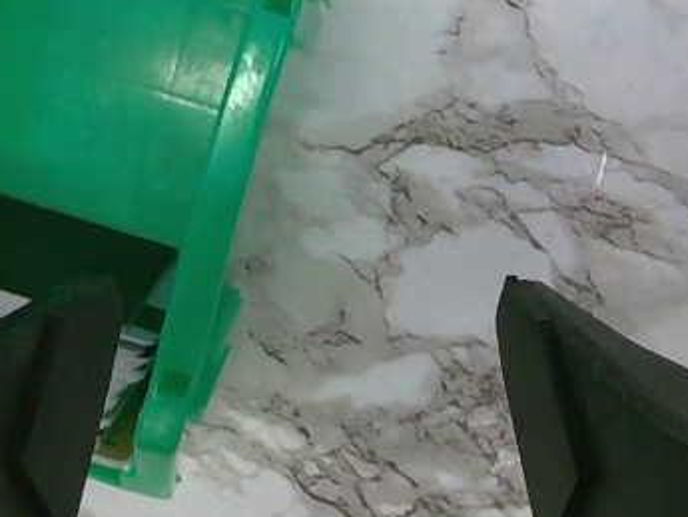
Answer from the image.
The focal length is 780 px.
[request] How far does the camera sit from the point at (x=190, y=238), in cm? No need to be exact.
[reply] Close to 18 centimetres.
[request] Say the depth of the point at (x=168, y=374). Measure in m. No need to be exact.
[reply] About 0.18 metres from the camera.
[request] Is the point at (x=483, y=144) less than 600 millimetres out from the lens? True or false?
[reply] true
